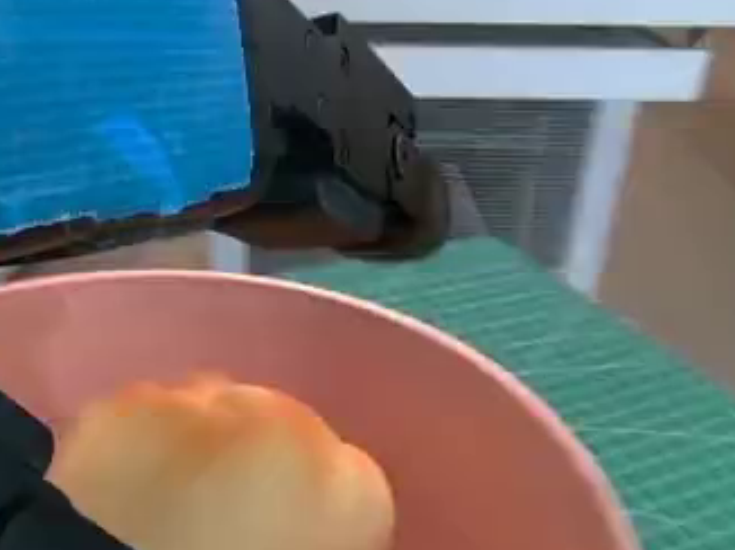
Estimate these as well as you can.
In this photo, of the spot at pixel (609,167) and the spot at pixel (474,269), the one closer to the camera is the spot at pixel (474,269).
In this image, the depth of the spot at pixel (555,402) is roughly thirty-seven centimetres.
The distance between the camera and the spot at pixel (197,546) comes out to sixteen centimetres.
